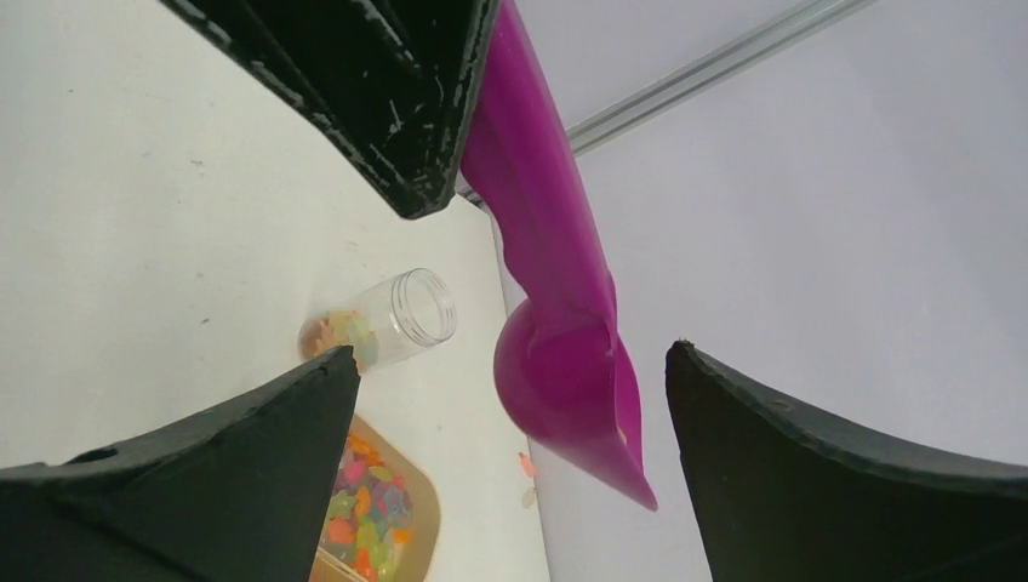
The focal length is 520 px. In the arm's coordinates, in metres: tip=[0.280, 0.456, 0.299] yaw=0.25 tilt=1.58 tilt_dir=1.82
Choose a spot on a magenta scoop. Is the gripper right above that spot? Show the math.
Magenta scoop: at (561, 366)
Spot straight below the gripper: (510, 358)
Offset right in the picture ≈ 0.007 m
Offset up in the picture ≈ -0.004 m
Picture right, in the arm's axes = (cos(yaw), sin(yaw)) = (cos(0.25), sin(0.25)) = (0.969, 0.247)
Picture up, in the arm's axes = (-sin(yaw), cos(yaw)) = (-0.247, 0.969)
Move = offset right · picture right + offset up · picture up = 0.007 · (0.969, 0.247) + (-0.004) · (-0.247, 0.969) = (0.008, -0.002) m
Goal = tip + move = (0.280, 0.456) + (0.008, -0.002) = (0.288, 0.454) m
Distance to move = √(0.008² + (-0.002)²) = 0.008 m
Lined up (within 0.02 m)? 0.008 < 0.02, so yes
